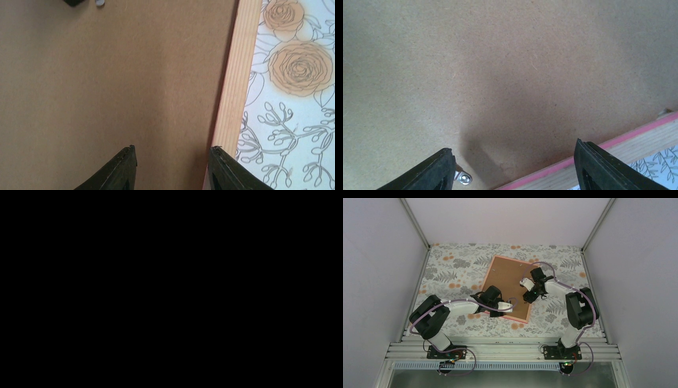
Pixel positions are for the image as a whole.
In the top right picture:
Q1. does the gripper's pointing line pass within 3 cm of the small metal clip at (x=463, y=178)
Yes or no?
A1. no

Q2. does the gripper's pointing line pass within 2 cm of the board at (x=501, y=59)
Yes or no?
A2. no

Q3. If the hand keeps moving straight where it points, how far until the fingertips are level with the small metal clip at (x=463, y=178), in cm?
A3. About 0.8 cm.

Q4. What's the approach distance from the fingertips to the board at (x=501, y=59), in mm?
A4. Approximately 40 mm.

